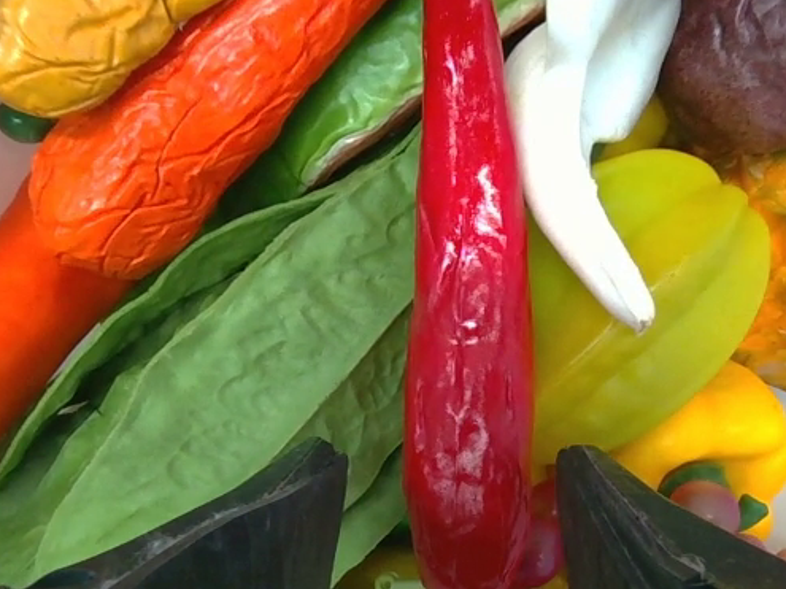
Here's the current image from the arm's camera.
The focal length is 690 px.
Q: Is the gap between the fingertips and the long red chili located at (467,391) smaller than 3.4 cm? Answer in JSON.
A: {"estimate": true}
